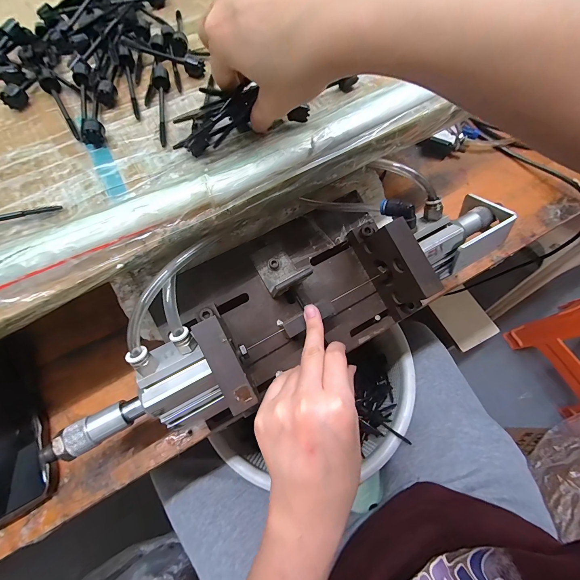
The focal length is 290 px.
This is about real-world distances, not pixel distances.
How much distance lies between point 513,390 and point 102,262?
1.23m

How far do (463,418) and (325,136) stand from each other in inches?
16.65

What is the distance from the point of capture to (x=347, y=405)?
180mm

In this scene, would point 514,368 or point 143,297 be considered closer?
point 143,297

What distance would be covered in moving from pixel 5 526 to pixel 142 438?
0.390 ft

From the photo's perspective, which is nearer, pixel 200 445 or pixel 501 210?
pixel 501 210

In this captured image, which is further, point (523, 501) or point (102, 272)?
point (523, 501)

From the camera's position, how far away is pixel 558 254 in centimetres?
79.7

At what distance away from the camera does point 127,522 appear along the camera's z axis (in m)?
0.97

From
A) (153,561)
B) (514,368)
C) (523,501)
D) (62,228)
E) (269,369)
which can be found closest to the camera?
(62,228)

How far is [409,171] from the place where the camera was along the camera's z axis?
25.2 centimetres

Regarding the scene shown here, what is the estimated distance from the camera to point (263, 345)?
27.8 cm

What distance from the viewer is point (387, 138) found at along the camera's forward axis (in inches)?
9.79

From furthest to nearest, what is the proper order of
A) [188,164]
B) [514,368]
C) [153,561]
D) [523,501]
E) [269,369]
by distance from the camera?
[514,368]
[153,561]
[523,501]
[269,369]
[188,164]

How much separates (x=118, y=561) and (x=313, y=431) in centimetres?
72.3

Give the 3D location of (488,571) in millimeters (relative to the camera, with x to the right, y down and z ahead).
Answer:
(134, 190, 192)

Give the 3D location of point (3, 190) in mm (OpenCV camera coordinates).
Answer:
(-223, -77, 222)

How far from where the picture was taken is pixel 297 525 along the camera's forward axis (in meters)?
0.18

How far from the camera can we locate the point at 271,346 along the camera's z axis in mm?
280

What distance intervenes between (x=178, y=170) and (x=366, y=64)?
0.15 meters

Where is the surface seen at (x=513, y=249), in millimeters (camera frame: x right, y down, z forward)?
(284, -52, 362)

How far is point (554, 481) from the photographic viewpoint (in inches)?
21.13

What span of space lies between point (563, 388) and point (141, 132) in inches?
53.00
